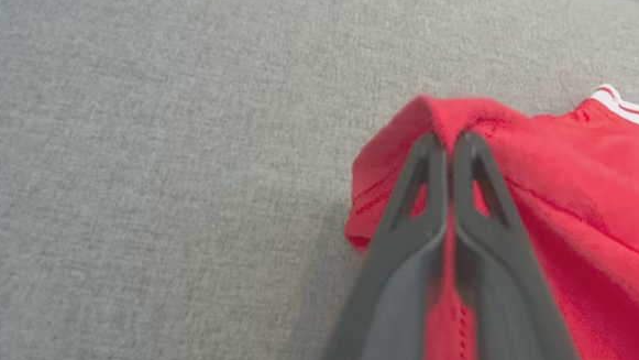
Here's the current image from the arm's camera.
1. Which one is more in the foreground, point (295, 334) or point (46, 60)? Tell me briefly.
Point (295, 334), it seems.
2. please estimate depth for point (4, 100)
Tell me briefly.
Roughly 21.2 centimetres.
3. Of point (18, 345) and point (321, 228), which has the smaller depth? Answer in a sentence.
Point (18, 345) is closest.
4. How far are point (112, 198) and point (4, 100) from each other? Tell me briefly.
Best guess: 5.6 centimetres.
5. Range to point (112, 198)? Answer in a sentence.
The depth is 19.9 centimetres.
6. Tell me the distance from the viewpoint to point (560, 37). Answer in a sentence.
I'd say 29.0 centimetres.
